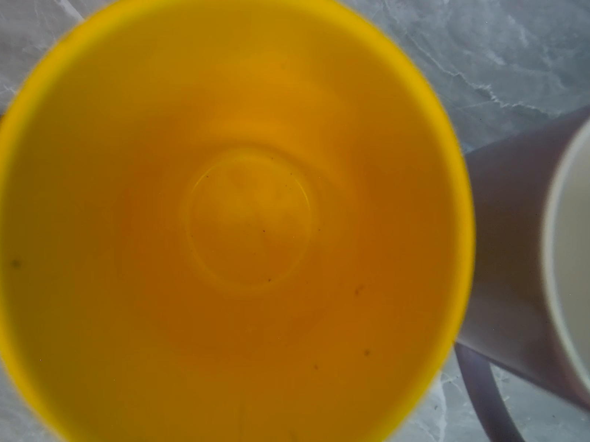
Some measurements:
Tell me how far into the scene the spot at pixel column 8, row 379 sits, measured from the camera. Roughly 119 mm
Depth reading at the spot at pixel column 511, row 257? Roughly 73 mm
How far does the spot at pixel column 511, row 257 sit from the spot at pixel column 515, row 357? Roughly 31 mm
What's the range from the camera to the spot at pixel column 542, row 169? Roughly 71 mm
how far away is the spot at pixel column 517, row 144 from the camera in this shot Roughly 86 mm
